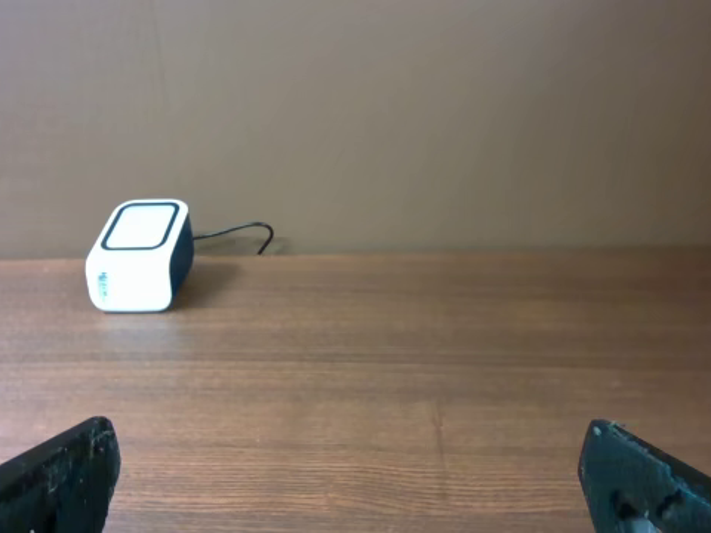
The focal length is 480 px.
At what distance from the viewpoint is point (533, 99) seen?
0.559 m

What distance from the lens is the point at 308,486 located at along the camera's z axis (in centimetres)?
30.2

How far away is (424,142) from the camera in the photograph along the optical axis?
0.582m

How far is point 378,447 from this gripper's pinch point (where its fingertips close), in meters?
0.253

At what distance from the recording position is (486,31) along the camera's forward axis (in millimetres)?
529

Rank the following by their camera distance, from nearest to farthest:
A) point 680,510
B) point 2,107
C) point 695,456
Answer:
point 680,510 < point 695,456 < point 2,107

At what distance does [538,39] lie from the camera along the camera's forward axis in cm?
53.2

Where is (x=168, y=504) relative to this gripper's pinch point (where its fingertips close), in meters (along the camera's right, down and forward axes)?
(-0.113, 0.111, 0.196)

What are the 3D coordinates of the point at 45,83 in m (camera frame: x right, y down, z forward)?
(-0.366, -0.216, 0.556)

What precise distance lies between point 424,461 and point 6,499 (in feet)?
0.944

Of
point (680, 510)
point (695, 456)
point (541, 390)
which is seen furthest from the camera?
point (541, 390)

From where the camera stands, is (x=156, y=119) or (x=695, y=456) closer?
(x=695, y=456)

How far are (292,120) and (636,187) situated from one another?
0.434 metres

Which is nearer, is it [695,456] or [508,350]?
[695,456]

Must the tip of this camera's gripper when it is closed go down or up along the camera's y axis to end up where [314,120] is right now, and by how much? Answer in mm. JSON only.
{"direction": "up", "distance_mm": 209}

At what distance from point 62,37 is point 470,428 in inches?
23.26

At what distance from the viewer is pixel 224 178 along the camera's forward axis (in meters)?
0.603

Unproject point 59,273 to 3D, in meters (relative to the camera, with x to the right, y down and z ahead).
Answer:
(-0.372, 0.009, 0.597)

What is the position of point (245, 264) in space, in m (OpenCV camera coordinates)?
(-0.140, -0.003, 0.607)

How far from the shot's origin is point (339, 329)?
0.466m

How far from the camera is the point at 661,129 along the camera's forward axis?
22.49 inches

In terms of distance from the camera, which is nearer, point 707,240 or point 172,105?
point 172,105

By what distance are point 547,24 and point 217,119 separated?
39.0cm

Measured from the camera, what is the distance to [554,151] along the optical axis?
1.918 ft

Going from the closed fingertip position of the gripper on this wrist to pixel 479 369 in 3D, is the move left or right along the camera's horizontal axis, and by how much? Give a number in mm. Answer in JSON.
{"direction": "right", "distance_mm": 106}

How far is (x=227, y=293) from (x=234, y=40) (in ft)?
0.936

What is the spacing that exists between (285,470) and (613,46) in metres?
0.551
